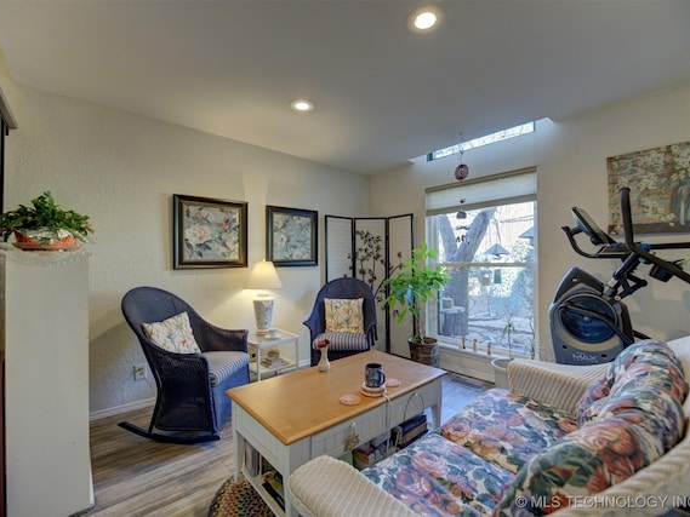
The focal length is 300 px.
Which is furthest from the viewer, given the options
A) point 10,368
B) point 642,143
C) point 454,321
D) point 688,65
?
point 454,321

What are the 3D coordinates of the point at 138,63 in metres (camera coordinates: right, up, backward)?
(-1.29, 1.23, -1.93)

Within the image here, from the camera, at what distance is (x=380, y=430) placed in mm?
1639

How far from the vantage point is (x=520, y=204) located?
9.98 ft

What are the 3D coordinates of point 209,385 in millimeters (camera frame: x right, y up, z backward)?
(-914, -857, -2066)

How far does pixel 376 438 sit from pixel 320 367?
558 millimetres

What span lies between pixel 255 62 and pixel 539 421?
8.47 feet

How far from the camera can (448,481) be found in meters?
1.15

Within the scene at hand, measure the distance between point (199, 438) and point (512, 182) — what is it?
3.51 meters

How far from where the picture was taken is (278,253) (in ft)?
11.5

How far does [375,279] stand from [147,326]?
272 cm

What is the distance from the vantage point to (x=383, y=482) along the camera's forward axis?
44.5 inches

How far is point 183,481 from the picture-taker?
1.77 meters

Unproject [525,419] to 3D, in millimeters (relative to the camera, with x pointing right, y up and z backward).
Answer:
(912, -813, -1524)

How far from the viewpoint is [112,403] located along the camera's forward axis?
2.52m

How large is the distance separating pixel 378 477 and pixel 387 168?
3.66 meters

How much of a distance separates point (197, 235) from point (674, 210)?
3.87 metres

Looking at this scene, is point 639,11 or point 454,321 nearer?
point 639,11

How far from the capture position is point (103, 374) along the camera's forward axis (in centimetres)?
248

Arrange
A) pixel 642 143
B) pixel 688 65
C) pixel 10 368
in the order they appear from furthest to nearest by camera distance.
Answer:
1. pixel 642 143
2. pixel 688 65
3. pixel 10 368

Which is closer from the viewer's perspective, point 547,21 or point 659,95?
point 547,21

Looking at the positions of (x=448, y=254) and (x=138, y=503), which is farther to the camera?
(x=448, y=254)

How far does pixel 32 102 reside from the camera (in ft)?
7.30
